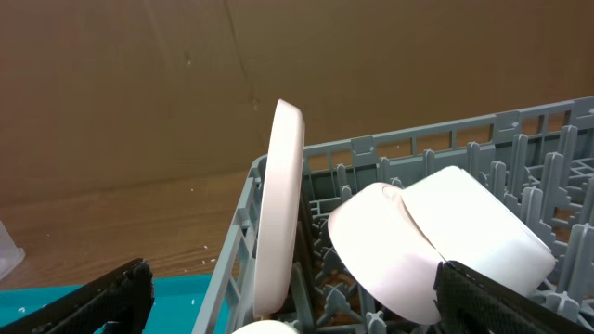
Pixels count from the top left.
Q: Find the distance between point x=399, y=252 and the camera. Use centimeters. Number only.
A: 20.6
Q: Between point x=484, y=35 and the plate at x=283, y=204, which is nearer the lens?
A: plate at x=283, y=204
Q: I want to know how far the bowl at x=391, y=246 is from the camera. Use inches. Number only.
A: 8.3
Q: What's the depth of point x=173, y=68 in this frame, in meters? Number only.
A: 0.579
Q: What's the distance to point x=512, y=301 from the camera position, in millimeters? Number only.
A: 66
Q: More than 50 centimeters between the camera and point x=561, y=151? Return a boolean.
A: False
